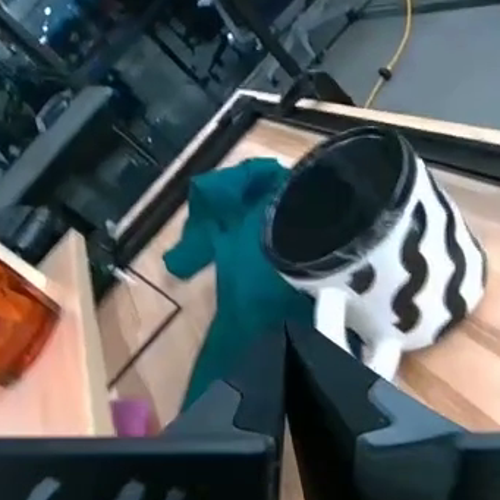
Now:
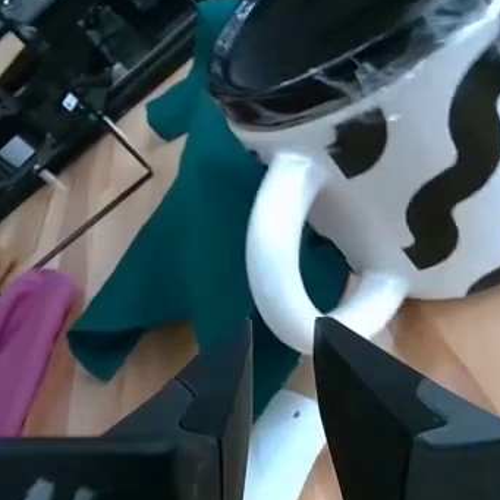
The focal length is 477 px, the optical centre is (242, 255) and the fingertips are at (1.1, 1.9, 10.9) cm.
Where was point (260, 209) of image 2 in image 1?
[319, 321]
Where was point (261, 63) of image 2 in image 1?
[298, 245]
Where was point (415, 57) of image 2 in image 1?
[380, 240]
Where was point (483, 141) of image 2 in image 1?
[418, 266]
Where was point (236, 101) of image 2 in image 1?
[295, 269]
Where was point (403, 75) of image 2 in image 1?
[377, 248]
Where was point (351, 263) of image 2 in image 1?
[363, 339]
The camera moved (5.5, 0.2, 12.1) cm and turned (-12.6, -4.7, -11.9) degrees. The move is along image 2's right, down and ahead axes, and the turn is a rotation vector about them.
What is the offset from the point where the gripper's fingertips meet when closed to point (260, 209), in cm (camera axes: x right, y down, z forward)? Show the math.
Match in image 1: (319, 321)
Lens distortion: small
Corrected for the turn = (319, 321) rotated by (12.6, 4.7, 11.9) degrees = (354, 235)
Shift in x = 354 - 260 = 94 px
Pixels from centre = 354 - 242 = 112 px
Depth = (focal length · move right - pixels from centre · move ahead) / shift = (477 · 5.5 - 112 · 12.1) / 94 = (2623.5 - 1355.2) / 94 = 1268.3 / 94 = 13.5 cm
Right of the camera = (x - centre x) · depth / focal length = (260 - 242) · 13.5 / 477 = 0.5 cm
Down from the camera = (y - centre y) · depth / focal length = (209 - 255) · 13.5 / 477 = -1.3 cm
From the fingertips = (right, down, depth) - fingertips = (0.5, -1.3, 13.5) - (1.1, 1.9, 10.9) = (-0.6, -3.2, 2.6) cm
If I closed now, would that point be between the fingertips? no
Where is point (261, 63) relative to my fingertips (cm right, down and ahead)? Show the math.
Match in image 1: (298, 245)
Lens distortion: small
Corrected for the turn = (298, 245) rotated by (12.6, 4.7, 11.9) degrees = (352, 154)
Shift in x = 352 - 261 = 91 px
Pixels from centre = 352 - 242 = 110 px
Depth = (focal length · move right - pixels from centre · move ahead) / shift = (477 · 5.5 - 110 · 12.1) / 91 = (2623.5 - 1331) / 91 = 1292.5 / 91 = 14.2 cm
Right of the camera = (x - centre x) · depth / focal length = (261 - 242) · 14.2 / 477 = 0.6 cm
Down from the camera = (y - centre y) · depth / focal length = (63 - 255) · 14.2 / 477 = -5.7 cm
From the fingertips = (right, down, depth) - fingertips = (0.6, -5.7, 14.2) - (1.1, 1.9, 10.9) = (-0.5, -7.6, 3.3) cm
If I closed now, would that point be between the fingertips? no
